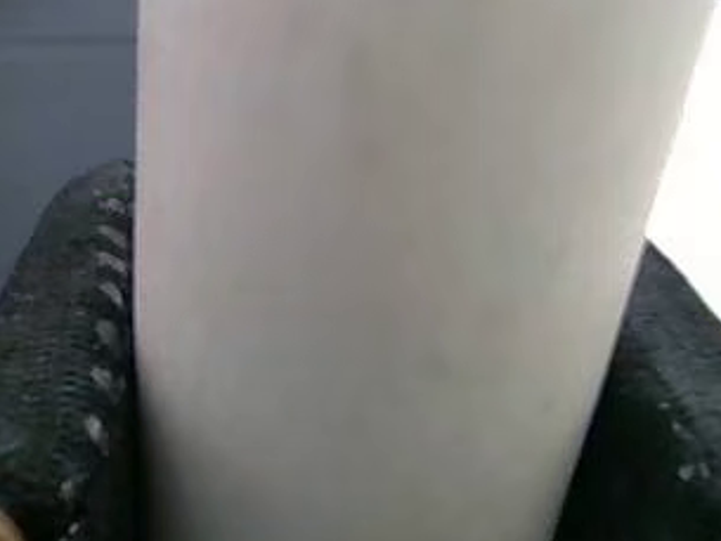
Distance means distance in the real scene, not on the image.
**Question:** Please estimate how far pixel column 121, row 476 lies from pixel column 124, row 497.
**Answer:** Just about 0.1 inches.

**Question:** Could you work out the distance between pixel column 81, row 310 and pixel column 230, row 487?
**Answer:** Roughly 0.6 inches.

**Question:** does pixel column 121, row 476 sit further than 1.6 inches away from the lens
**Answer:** Yes

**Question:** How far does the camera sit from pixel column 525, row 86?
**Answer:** Looks like 2.1 inches.

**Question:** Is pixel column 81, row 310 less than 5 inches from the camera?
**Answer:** Yes

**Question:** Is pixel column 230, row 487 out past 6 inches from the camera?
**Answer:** No

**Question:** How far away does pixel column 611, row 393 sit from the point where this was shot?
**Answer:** It's about 2.7 inches away.

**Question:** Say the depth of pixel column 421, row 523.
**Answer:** Roughly 2.5 inches.

